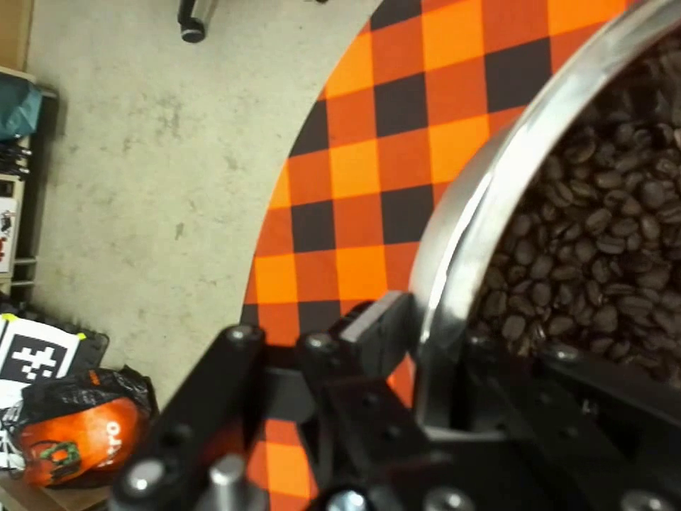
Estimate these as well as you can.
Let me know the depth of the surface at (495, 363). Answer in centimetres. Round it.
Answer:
Approximately 12 centimetres.
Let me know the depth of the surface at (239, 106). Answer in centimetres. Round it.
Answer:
Approximately 135 centimetres.
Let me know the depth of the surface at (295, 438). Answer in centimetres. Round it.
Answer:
Approximately 12 centimetres.
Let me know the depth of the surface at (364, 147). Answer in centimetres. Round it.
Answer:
Approximately 42 centimetres.
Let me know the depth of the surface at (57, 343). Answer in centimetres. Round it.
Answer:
Approximately 147 centimetres.
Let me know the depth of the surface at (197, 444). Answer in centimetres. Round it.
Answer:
Approximately 9 centimetres.
